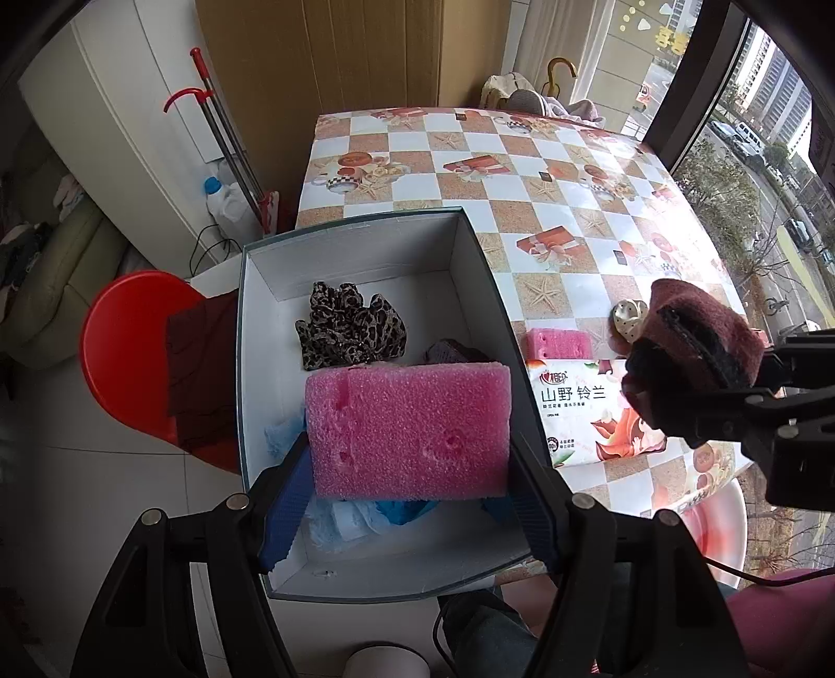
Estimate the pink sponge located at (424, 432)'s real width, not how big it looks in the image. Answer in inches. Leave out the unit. 1.8
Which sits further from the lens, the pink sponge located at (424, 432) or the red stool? red stool
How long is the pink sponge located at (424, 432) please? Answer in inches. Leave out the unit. 2.7
